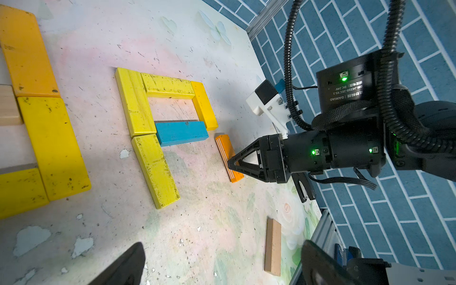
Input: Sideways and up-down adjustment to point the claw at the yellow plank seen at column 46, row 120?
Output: 16.3 cm left, then 4.7 cm up
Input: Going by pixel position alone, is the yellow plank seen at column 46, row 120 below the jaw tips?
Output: no
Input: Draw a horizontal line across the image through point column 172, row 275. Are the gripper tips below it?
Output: no
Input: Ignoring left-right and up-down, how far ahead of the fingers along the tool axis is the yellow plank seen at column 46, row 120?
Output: about 8.3 cm
